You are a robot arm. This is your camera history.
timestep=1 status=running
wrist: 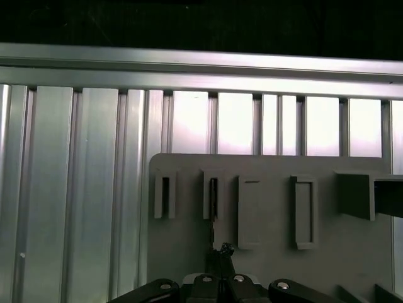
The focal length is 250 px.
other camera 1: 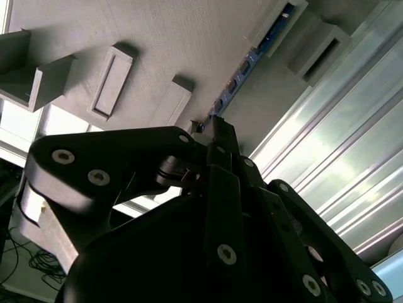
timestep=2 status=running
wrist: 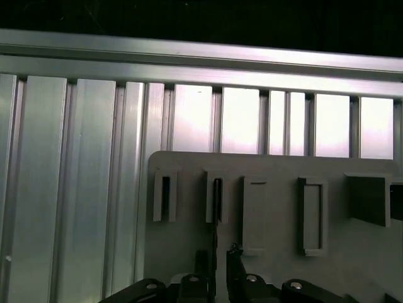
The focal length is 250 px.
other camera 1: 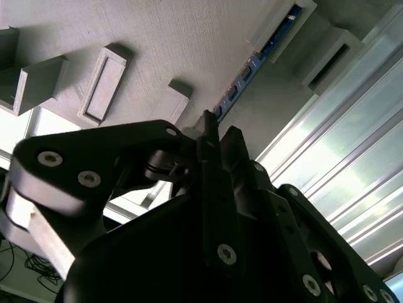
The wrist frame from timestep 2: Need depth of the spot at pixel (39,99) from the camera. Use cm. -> I'd say 19.6 centimetres.
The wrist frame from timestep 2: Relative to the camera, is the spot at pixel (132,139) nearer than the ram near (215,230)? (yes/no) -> no
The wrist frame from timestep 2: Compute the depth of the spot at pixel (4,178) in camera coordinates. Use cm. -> The camera is 19.1 centimetres from the spot at pixel (4,178).
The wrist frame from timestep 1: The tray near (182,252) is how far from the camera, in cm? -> Estimated at 20.5 centimetres.
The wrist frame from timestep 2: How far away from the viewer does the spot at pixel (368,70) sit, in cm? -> That's 21.4 centimetres.
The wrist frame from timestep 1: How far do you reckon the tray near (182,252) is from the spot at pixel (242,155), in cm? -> 9.5 centimetres or so.
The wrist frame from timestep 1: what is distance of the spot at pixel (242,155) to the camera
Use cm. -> That's 21.1 centimetres.
